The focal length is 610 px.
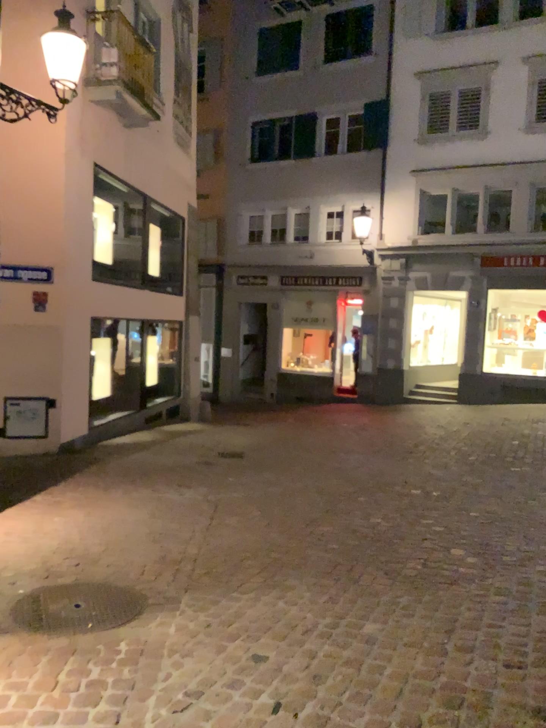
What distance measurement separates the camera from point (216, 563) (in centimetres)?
385

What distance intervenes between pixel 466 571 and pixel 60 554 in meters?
2.54

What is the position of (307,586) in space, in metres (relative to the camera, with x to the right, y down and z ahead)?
(0.20, 1.28, 3.40)

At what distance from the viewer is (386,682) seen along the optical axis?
2.36 meters

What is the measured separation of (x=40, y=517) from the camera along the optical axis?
4754 millimetres

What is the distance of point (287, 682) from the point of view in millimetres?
2414

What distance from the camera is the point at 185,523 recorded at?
15.6ft

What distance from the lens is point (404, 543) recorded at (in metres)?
4.06

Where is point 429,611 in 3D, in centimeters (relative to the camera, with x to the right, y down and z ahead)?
(77, 124, 296)

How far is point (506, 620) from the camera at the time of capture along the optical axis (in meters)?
2.82

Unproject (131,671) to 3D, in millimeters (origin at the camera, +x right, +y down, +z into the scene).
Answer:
(-589, 1317, 2543)

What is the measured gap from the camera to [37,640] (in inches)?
110

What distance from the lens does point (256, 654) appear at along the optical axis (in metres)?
2.64

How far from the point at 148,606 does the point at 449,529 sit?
219 centimetres
